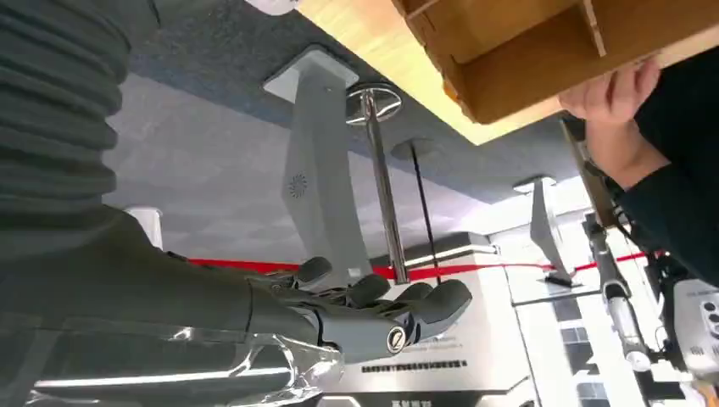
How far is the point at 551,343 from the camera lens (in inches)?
200.94

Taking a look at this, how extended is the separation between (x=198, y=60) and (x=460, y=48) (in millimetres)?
1294

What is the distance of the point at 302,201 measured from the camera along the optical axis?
1313 millimetres

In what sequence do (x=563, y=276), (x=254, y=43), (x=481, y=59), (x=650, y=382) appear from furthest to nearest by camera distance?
(x=650, y=382) > (x=563, y=276) > (x=254, y=43) > (x=481, y=59)

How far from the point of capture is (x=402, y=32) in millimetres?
374

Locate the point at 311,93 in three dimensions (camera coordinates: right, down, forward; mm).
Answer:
(-184, -425, 1388)

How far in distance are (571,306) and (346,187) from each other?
4943mm

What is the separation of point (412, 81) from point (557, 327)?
567.8 cm

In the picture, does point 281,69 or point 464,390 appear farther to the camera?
point 464,390

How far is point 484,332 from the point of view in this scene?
4.849m

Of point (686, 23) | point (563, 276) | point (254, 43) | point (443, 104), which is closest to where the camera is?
point (686, 23)

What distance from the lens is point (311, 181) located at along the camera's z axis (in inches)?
50.90

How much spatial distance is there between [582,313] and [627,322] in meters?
3.981

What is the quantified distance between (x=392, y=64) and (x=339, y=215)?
3.009 ft

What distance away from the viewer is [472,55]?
30.6 cm

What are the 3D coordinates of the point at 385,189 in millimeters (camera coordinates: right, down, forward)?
(112, -73, 1633)

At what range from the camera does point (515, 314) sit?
5456 millimetres

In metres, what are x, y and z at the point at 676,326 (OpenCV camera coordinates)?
(1.233, 0.473, 1.417)

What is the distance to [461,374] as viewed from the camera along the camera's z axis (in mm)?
4925

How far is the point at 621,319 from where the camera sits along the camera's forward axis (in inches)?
62.00

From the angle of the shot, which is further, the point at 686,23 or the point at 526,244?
the point at 526,244

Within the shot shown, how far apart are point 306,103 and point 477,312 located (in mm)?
4400

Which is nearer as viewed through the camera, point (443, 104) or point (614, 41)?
point (614, 41)
